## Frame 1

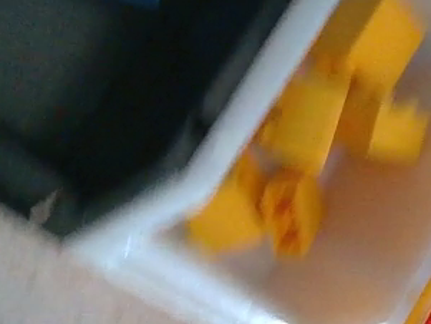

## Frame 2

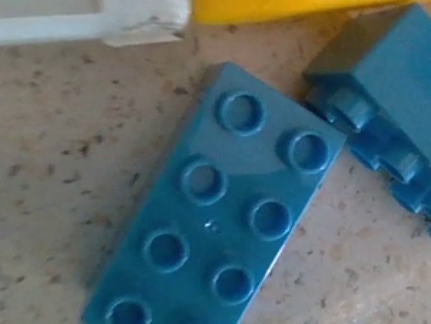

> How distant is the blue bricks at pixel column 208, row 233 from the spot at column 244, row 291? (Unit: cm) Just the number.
1.5
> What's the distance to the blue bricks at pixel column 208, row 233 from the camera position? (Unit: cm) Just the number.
11.7
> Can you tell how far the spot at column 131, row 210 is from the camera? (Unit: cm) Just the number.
13.5
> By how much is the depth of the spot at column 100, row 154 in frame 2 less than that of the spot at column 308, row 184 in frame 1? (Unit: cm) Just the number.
11.6
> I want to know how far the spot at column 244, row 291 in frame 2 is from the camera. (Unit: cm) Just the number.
11.8
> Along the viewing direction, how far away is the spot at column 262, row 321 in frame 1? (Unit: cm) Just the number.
23.2
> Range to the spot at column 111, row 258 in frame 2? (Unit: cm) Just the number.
11.7
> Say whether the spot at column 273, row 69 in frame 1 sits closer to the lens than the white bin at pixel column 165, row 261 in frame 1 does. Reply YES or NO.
YES.
